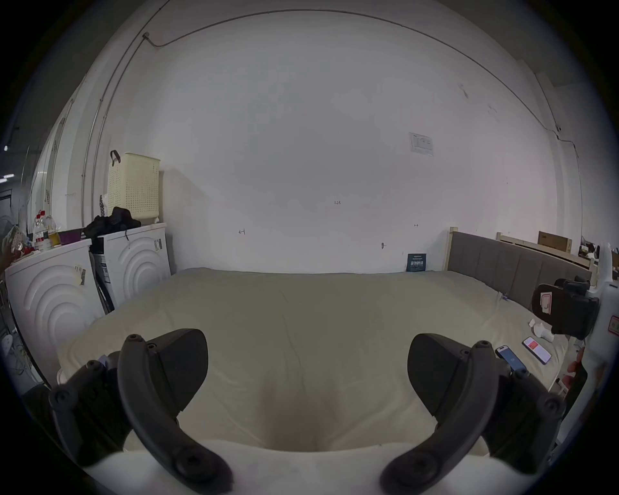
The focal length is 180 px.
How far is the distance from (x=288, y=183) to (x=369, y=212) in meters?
0.577

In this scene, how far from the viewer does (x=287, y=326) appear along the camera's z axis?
607 millimetres

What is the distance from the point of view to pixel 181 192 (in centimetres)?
113.1

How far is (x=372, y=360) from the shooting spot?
1.433ft

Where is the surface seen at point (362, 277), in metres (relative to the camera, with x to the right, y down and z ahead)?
(0.338, 0.187, 1.144)

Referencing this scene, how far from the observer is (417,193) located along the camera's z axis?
3.835 feet

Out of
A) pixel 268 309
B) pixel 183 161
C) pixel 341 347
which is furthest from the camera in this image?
pixel 183 161

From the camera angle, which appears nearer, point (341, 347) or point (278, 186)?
point (341, 347)

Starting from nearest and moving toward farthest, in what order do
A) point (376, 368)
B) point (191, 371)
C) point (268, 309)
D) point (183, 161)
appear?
point (191, 371) → point (376, 368) → point (268, 309) → point (183, 161)

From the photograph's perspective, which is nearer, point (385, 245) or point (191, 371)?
point (191, 371)

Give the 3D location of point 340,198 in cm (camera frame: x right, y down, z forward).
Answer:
(20.5, -33.1, 117.1)

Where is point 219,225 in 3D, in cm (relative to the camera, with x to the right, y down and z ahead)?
(-64.2, -16.3, 119.1)

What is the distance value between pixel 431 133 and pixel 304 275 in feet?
4.930

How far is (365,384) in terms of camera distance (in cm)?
35.7

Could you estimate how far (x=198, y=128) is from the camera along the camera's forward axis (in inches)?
40.35

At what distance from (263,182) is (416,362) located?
1.232 metres

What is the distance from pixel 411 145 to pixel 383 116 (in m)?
0.300

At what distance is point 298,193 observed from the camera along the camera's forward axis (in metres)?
1.160

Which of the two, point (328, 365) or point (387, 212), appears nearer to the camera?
point (328, 365)

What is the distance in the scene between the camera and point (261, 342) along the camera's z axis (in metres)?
0.512

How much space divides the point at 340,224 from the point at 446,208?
905 millimetres

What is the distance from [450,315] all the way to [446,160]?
1.239m

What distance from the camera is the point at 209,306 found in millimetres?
692
